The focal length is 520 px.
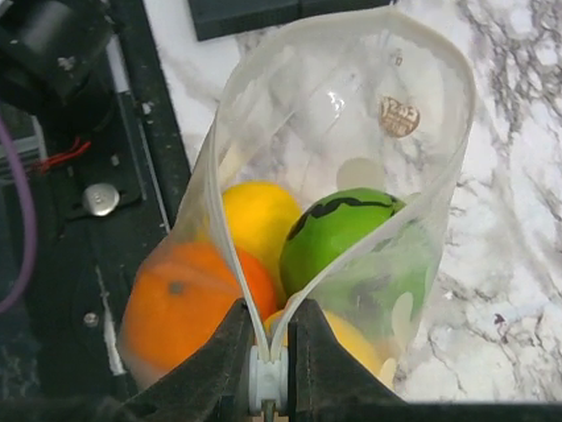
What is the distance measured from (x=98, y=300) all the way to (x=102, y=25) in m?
0.21

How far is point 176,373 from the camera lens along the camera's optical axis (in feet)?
0.29

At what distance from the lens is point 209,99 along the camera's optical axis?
482 mm

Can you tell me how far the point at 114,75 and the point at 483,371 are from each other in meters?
0.41

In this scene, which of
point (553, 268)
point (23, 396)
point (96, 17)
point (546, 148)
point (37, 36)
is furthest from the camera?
point (546, 148)

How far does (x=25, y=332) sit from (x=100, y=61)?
0.815ft

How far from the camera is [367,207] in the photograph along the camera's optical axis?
242mm

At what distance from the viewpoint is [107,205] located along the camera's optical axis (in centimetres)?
44.3

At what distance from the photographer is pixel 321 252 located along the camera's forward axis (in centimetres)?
23.6

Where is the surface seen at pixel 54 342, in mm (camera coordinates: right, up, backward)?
(-179, -104, -410)

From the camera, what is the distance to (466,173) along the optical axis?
18.05 inches

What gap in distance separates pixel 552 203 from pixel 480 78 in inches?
5.37

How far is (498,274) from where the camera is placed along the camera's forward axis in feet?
1.41

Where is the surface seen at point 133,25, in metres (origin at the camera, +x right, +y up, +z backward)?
(-0.141, 0.178, -0.513)

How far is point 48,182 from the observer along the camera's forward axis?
45.3cm

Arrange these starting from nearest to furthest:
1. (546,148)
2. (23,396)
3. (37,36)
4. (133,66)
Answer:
1. (37,36)
2. (23,396)
3. (546,148)
4. (133,66)

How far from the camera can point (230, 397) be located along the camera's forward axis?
77 millimetres

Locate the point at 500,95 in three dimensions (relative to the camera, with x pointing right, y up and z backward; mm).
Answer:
(207, 109, -484)

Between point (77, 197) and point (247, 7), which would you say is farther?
point (247, 7)

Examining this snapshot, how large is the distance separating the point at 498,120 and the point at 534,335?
19.8cm

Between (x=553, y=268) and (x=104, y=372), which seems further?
(x=553, y=268)

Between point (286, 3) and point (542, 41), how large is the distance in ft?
0.83

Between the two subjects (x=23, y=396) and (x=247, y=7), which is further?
(x=247, y=7)
